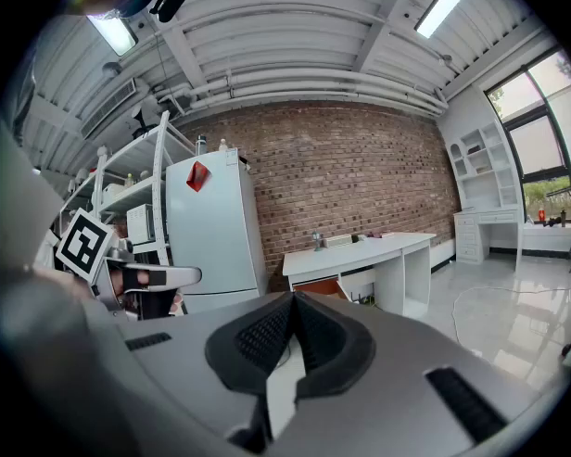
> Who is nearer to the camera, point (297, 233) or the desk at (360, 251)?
desk at (360, 251)
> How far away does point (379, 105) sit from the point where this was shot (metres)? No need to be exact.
1.38
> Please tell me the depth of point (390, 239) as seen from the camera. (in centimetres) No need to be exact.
101
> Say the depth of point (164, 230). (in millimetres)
750
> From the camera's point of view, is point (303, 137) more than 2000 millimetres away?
no
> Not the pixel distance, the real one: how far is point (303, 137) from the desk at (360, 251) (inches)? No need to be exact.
51
